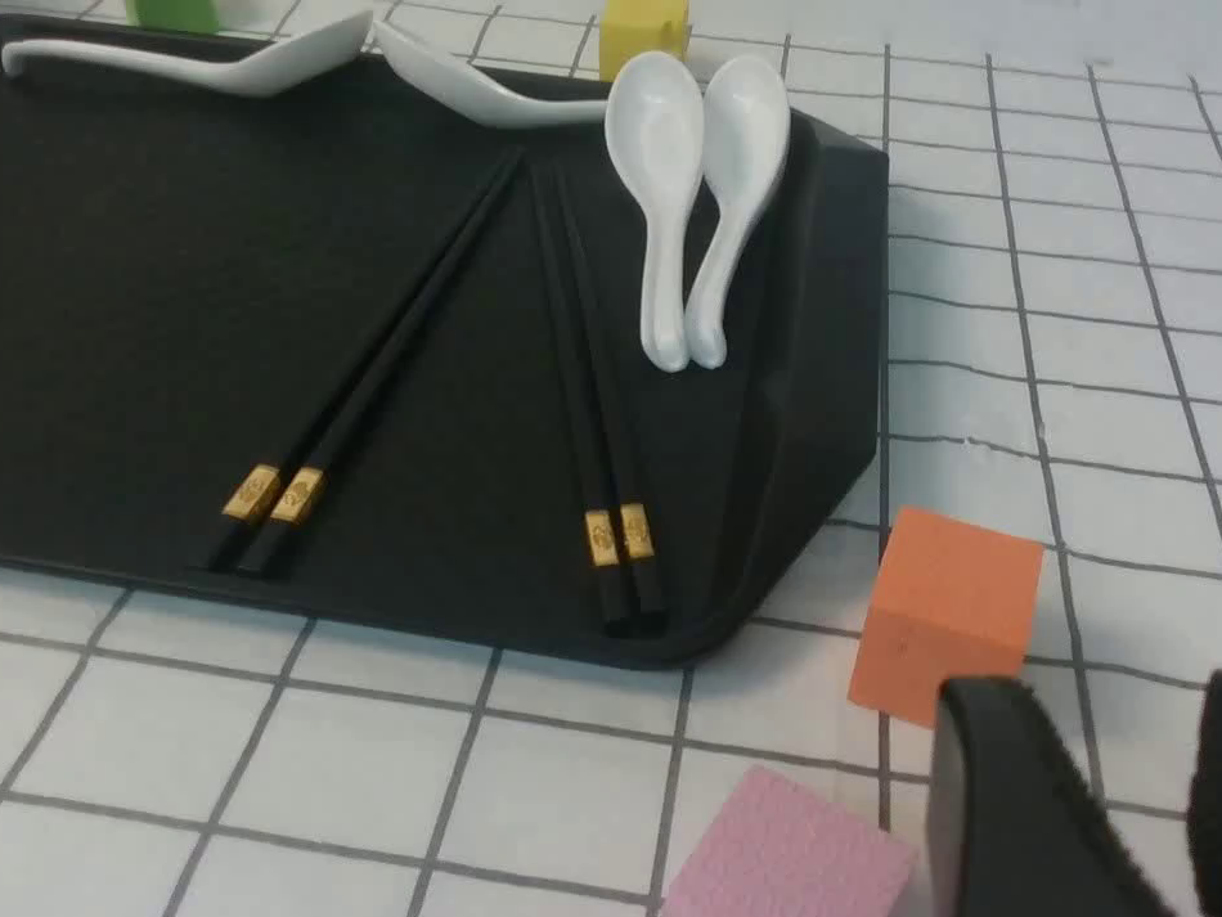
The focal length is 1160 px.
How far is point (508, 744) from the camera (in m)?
0.273
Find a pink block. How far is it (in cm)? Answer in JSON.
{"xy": [789, 855], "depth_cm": 22.2}
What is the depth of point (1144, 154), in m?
0.501
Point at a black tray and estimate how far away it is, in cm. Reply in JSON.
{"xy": [54, 323], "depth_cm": 37.2}
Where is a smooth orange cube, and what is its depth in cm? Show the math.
Pixel: (946, 610)
Endpoints: (919, 723), (976, 526)
Span in the image = √((976 − 919)² + (723 − 526)²) = 205 px
Real span ≈ 4.9 cm
Distance from the camera = focal length × real span / span in the image = 1160 × 4.9 / 205 = 27.7 cm
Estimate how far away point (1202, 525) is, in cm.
33.8
